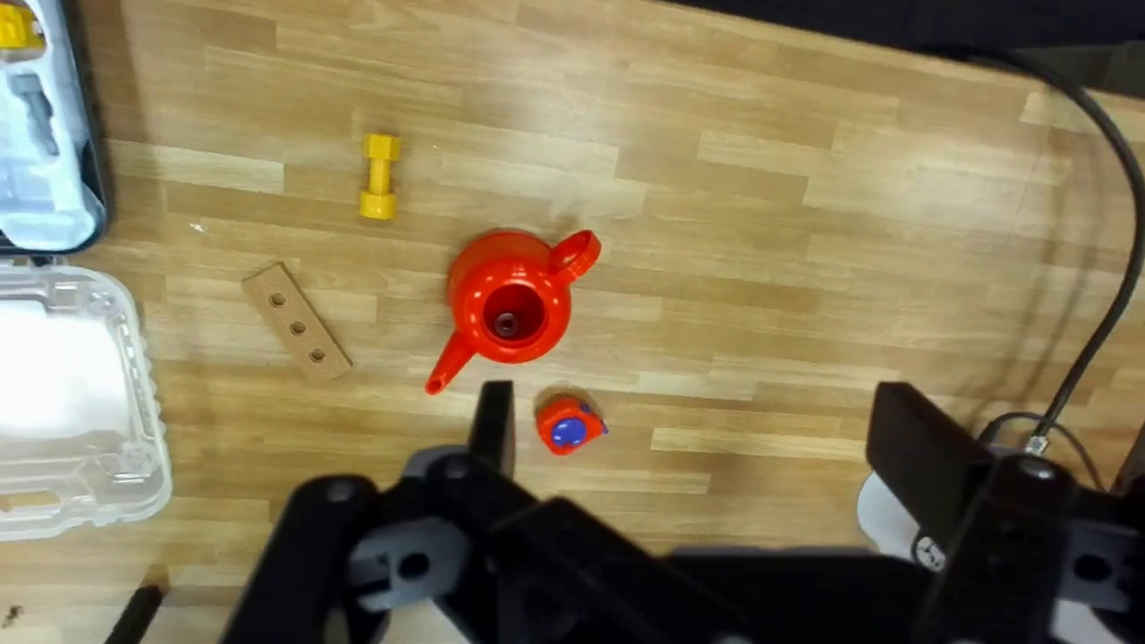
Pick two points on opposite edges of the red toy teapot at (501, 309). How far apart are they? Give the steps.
Actual size ~ 10.2 cm
Edges: (449, 299), (568, 324)
Apparent size = sqrt((568 - 449)**2 + (324 - 299)**2) = 122 px
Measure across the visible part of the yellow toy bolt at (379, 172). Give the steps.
Actual size ~ 6.8 cm
Edges: (376, 218), (383, 134)
Apparent size = sqrt((383 - 376)**2 + (218 - 134)**2) = 84 px
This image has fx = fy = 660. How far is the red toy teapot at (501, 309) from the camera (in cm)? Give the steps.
Depth = focal length * actual size / apparent size = 660 * 10.2 / 122 = 55.2 cm
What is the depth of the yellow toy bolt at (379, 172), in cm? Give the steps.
Depth = focal length * actual size / apparent size = 660 * 6.8 / 84 = 53.4 cm
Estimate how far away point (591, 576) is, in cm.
8.3
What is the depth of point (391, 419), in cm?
64.5
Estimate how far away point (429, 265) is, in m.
0.593
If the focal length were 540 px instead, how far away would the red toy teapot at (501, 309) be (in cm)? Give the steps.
Depth = focal length * actual size / apparent size = 540 * 10.2 / 122 = 45.1 cm
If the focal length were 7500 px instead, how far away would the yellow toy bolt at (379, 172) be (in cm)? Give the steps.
Depth = focal length * actual size / apparent size = 7500 * 6.8 / 84 = 607.1 cm
